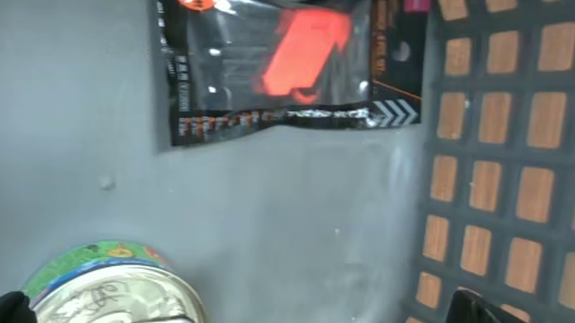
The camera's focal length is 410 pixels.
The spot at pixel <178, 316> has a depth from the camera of 16 cm.
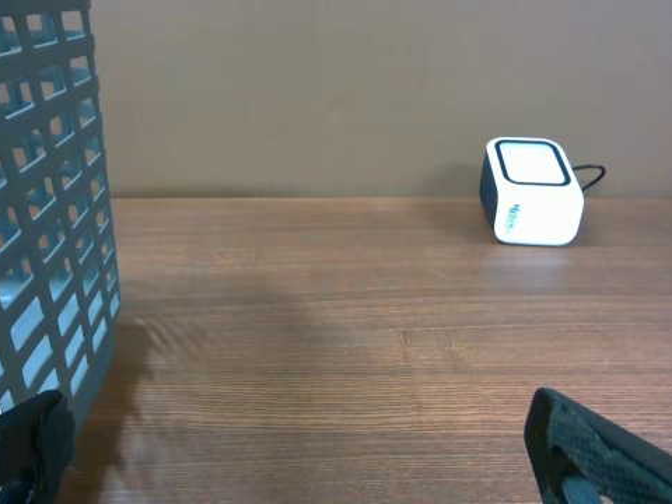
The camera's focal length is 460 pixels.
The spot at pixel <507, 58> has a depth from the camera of 57 cm.
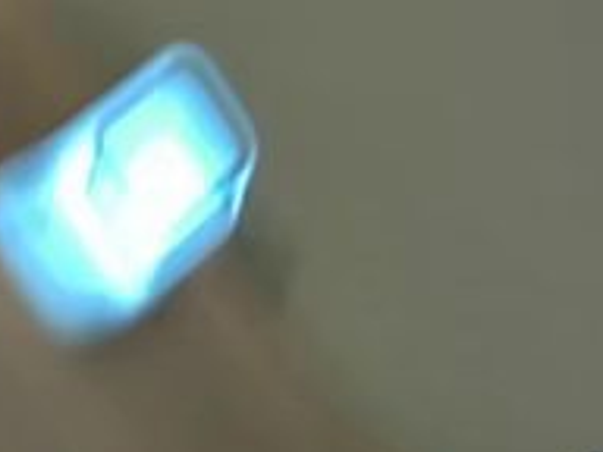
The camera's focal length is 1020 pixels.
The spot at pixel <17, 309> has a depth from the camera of 53 cm.
